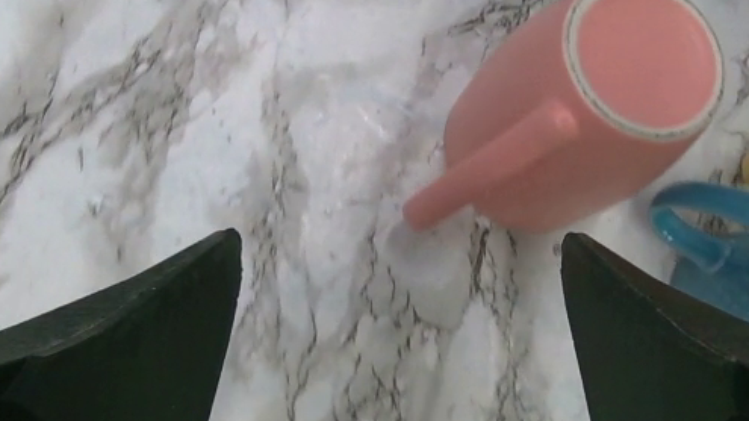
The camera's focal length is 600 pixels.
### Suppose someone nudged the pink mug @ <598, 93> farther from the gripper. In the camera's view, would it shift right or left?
Right.

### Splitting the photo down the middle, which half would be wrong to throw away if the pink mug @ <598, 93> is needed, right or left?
Right.

